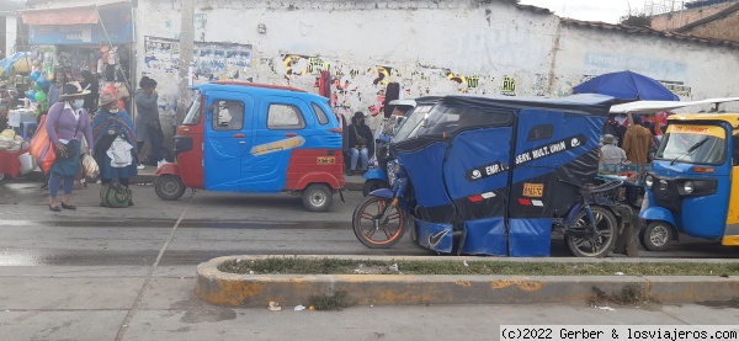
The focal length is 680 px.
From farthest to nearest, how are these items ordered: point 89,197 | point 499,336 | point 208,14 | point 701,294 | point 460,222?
point 208,14 > point 89,197 > point 460,222 > point 701,294 > point 499,336

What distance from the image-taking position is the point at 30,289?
610 cm

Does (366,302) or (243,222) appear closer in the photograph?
(366,302)

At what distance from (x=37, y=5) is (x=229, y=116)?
10431 millimetres

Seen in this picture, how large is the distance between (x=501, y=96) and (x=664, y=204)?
320cm

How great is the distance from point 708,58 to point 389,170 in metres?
13.7

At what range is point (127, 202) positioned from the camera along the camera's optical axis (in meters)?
10.9

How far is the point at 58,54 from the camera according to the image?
17609 millimetres

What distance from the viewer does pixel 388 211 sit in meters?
8.19

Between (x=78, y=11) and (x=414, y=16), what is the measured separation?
8.22 meters

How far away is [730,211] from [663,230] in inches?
35.0

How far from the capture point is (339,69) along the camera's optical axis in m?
16.6

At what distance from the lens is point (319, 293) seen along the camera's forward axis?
580cm

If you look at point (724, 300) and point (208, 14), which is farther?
point (208, 14)

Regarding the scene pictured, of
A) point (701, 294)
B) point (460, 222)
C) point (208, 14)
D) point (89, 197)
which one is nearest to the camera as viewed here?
point (701, 294)

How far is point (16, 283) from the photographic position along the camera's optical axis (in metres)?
6.26

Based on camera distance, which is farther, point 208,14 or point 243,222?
point 208,14

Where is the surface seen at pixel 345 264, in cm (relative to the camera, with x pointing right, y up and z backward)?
(-23, -90, -652)

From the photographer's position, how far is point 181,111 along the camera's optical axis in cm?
1418

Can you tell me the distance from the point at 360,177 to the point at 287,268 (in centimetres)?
931

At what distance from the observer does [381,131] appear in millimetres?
15555

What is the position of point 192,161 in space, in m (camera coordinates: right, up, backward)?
(-2.91, 0.14, -11.13)

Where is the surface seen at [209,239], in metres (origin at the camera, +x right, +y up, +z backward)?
(-2.07, -0.90, -8.80)
